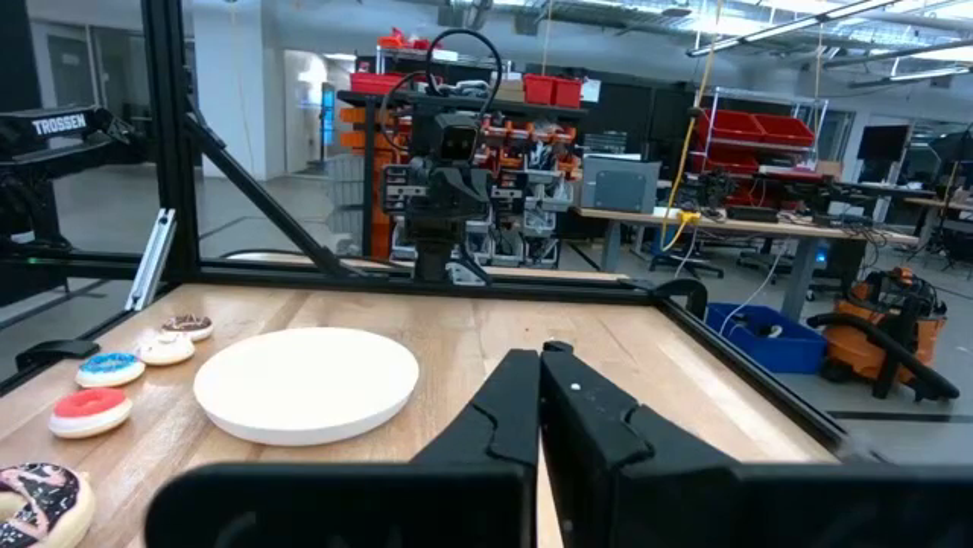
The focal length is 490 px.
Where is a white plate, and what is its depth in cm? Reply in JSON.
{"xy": [301, 387], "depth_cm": 44.2}
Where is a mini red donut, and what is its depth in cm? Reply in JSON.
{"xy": [93, 410], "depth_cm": 37.0}
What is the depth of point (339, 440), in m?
0.39
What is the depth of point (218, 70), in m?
4.32
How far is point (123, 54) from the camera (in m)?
4.04
